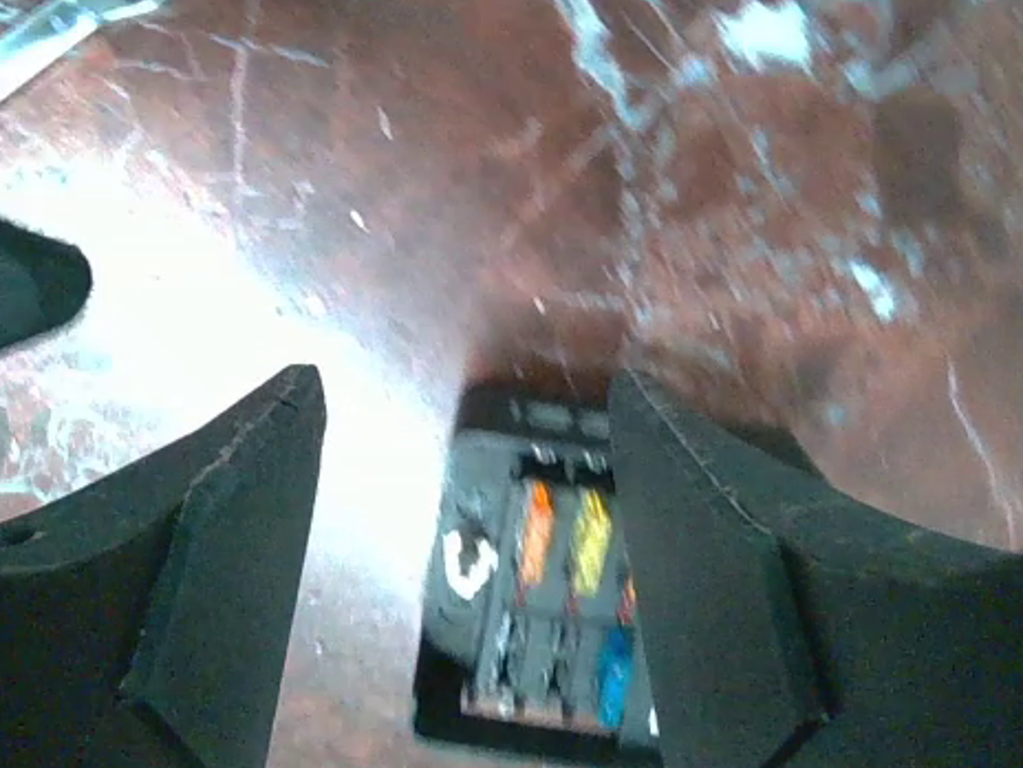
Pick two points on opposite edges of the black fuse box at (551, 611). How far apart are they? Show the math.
Physical size ≈ 8.5 cm
Opposite edges: (533, 758), (577, 407)
Size in the image = √((577 − 533)² + (758 − 407)²) = 354 px
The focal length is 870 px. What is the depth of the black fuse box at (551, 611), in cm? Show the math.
Depth = focal length × physical size / size in the image = 870 × 8.5 / 354 = 20.9 cm
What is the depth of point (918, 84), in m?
0.192
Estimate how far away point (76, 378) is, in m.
0.221
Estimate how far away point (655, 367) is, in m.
0.213
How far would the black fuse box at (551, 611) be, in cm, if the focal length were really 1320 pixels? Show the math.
Depth = focal length × physical size / size in the image = 1320 × 8.5 / 354 = 31.7 cm
